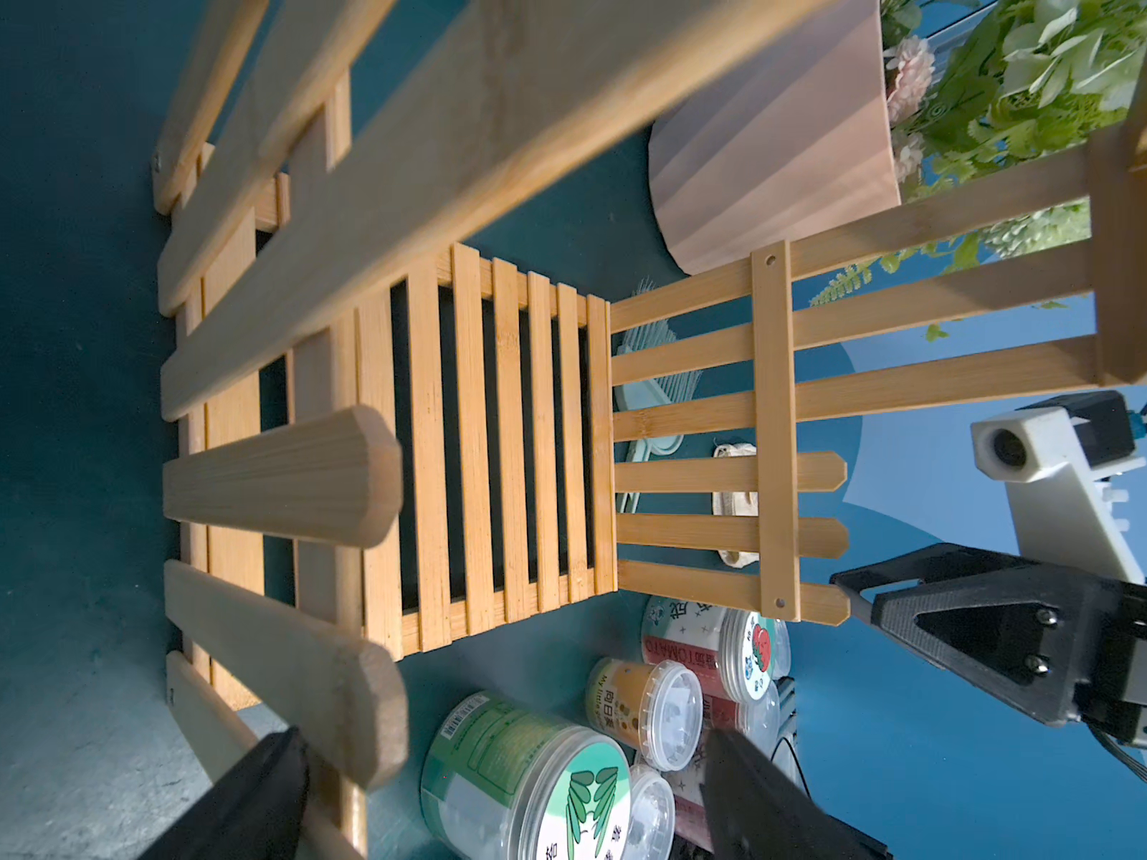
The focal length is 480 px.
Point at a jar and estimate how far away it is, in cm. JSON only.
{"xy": [522, 777], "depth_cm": 22.5}
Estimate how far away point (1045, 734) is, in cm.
52.5
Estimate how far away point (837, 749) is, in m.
0.671
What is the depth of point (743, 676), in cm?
37.0
